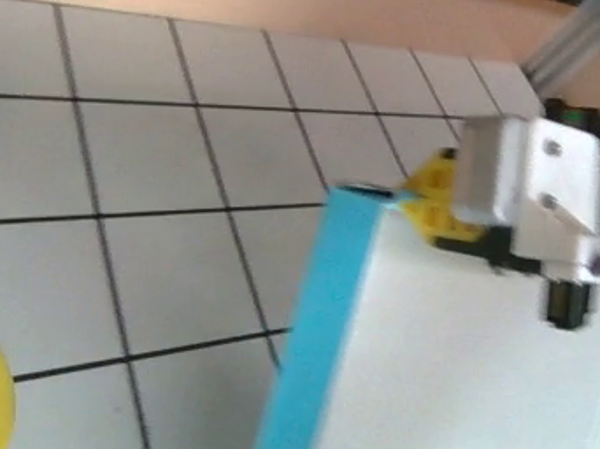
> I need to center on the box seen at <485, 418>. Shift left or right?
right
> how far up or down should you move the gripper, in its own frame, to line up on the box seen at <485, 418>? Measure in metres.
0.22 down
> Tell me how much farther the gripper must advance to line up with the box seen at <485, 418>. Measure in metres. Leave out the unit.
0.18
